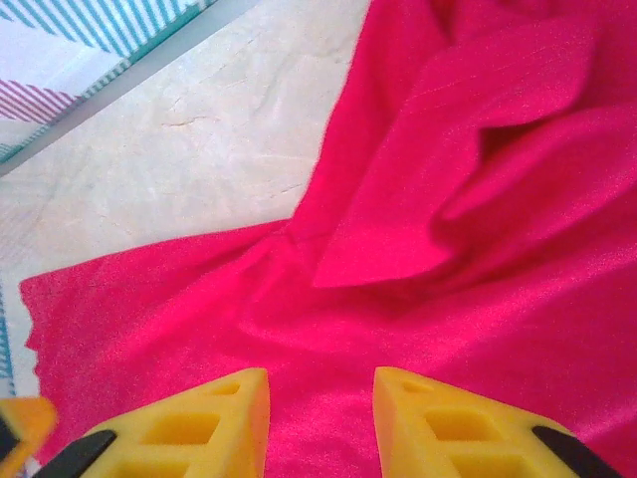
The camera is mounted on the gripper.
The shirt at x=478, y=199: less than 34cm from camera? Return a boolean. True
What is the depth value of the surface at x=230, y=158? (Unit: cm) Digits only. 23.6
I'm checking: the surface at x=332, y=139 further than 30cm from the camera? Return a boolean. False
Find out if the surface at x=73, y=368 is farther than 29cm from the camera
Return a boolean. True
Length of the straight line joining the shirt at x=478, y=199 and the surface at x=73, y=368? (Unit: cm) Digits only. 41.2
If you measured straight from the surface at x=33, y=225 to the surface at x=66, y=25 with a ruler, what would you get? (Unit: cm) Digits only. 25.9
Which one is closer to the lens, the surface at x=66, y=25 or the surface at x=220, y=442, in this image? surface at x=220, y=442
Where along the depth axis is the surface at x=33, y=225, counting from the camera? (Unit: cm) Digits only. 43.1
